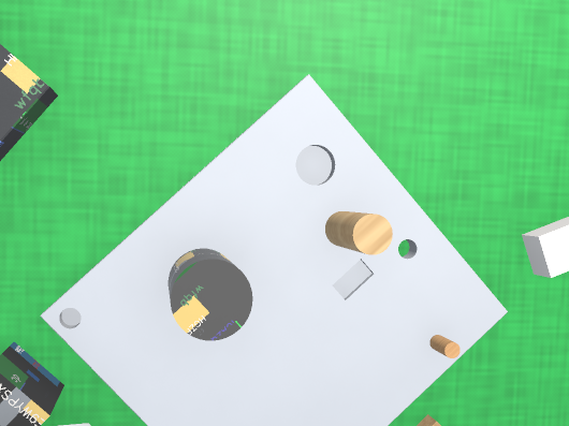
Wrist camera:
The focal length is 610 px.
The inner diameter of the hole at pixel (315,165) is 1 in.
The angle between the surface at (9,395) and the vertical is 90 degrees.
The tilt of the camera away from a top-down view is 12 degrees.
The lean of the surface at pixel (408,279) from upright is 90 degrees.
